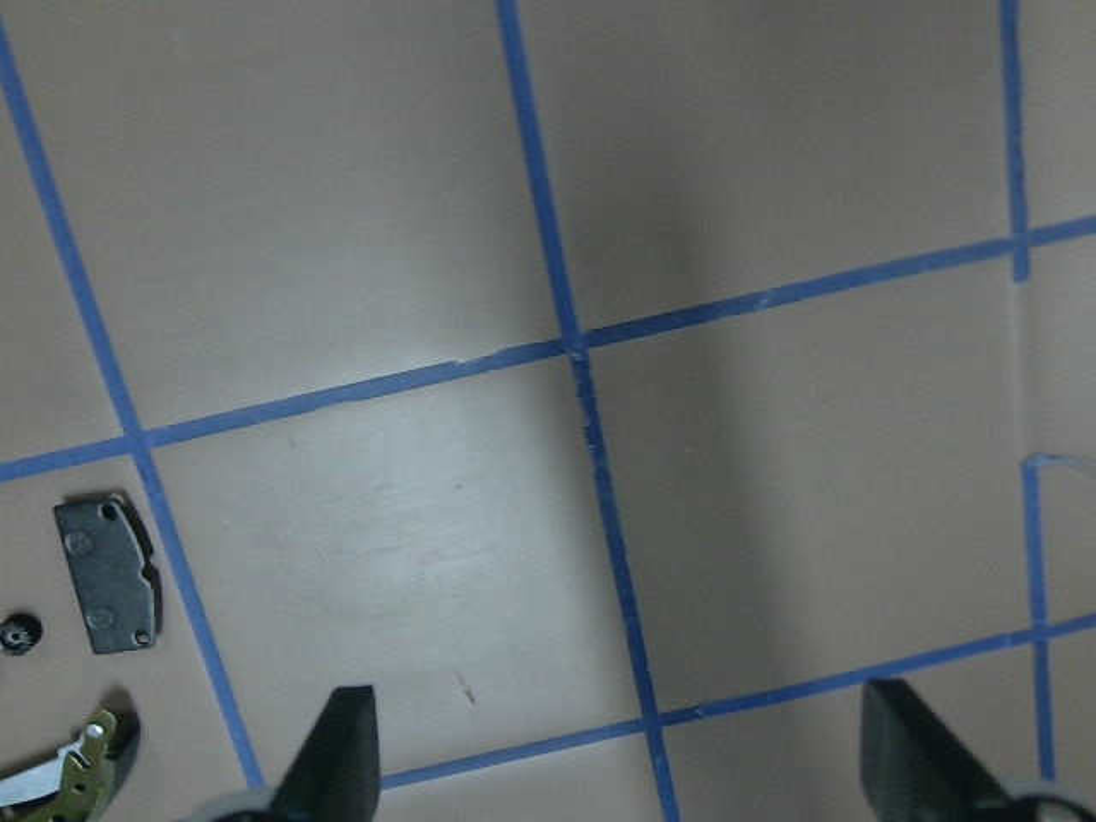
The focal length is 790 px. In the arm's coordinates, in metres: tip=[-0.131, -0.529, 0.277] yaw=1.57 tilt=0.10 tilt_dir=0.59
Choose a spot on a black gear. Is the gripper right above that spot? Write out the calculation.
Black gear: pixel (21, 632)
Where the gripper would land: (550, 421)
Error right in the picture ~ -0.298 m
Error up in the picture ~ -0.109 m
Picture right, in the arm's axes = (cos(yaw), sin(yaw)) = (cos(1.57), sin(1.57)) = (0.001, 1.000)
Picture up, in the arm's axes = (-sin(yaw), cos(yaw)) = (-1.000, 0.001)
Move = error right * picture right + error up * picture up = -0.298 * (0.001, 1.000) + (-0.109) * (-1.000, 0.001) = (0.109, -0.298) m
Goal = tip + move = (-0.131, -0.529) + (0.109, -0.298) = (-0.022, -0.827) m
Distance to move = sqrt(0.109**2 + (-0.298)**2) = 0.317 m
Lined up (within 0.02 m)? 0.317 >= 0.02, so no
